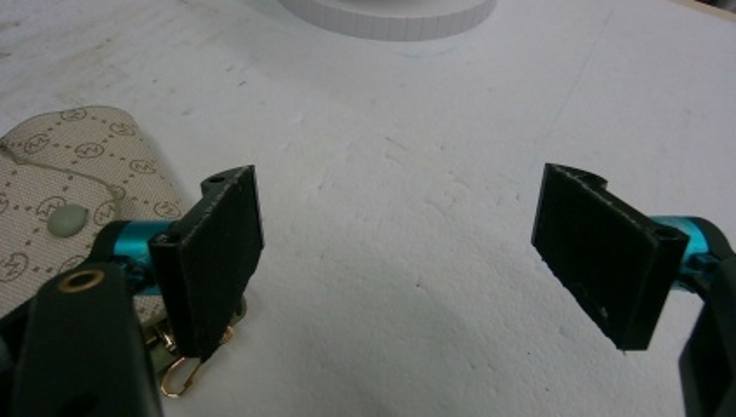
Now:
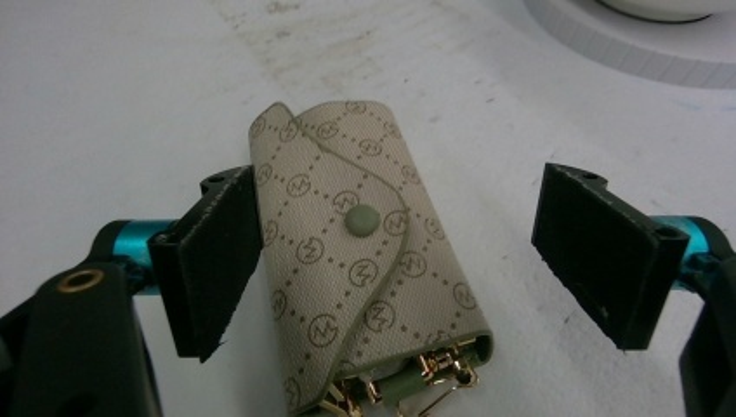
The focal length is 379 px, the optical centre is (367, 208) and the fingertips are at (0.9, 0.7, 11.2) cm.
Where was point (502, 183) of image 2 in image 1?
[257, 155]
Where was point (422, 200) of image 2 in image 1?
[155, 187]
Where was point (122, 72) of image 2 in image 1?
out of view
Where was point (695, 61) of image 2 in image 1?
[405, 19]
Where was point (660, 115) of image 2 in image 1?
[390, 68]
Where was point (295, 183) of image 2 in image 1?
out of view
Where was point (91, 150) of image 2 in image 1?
out of view
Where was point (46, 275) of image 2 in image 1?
out of view
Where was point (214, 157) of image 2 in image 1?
out of view
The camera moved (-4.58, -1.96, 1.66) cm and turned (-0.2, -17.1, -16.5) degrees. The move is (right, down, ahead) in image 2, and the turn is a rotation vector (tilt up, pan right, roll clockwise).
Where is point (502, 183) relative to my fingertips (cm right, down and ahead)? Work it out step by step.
In image 1: (257, 155)
Lens distortion: small
Corrected for the turn = (257, 155) rotated by (0.2, 17.1, 16.5) degrees = (390, 143)
Shift in x = 390 - 502 = -112 px
Pixels from centre = 390 - 367 = 23 px
Depth = (focal length * move right - pixels from centre * move ahead) / shift = (379 * (-4.58) - 23 * 1.66) / (-112) = (-1735.82 - 38.18) / (-112) = -1774 / (-112) = 15.8 cm
Right of the camera = (x - centre x) * depth / focal length = (502 - 367) * 15.8 / 379 = 5.6 cm
Down from the camera = (y - centre y) * depth / focal length = (183 - 208) * 15.8 / 379 = -1.0 cm
From the fingertips = (right, down, depth) - fingertips = (5.6, -1.0, 15.8) - (0.9, 0.7, 11.2) = (4.7, -1.7, 4.6) cm
Would the fingertips close on that exact spot? no
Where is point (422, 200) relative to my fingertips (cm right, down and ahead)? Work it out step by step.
In image 1: (155, 187)
Lens distortion: small
Corrected for the turn = (155, 187) rotated by (0.2, 17.1, 16.5) degrees = (297, 150)
Shift in x = 297 - 422 = -125 px
Pixels from centre = 297 - 367 = -70 px
Depth = (focal length * move right - pixels from centre * move ahead) / shift = (379 * (-4.58) - (-70) * 1.66) / (-125) = (-1735.82 - (-116.2)) / (-125) = -1619.62 / (-125) = 13.0 cm
Right of the camera = (x - centre x) * depth / focal length = (422 - 367) * 13.0 / 379 = 1.9 cm
Down from the camera = (y - centre y) * depth / focal length = (200 - 208) * 13.0 / 379 = -0.3 cm
From the fingertips = (right, down, depth) - fingertips = (1.9, -0.3, 13.0) - (0.9, 0.7, 11.2) = (1.0, -1.0, 1.8) cm
Would the fingertips close on that exact spot? no
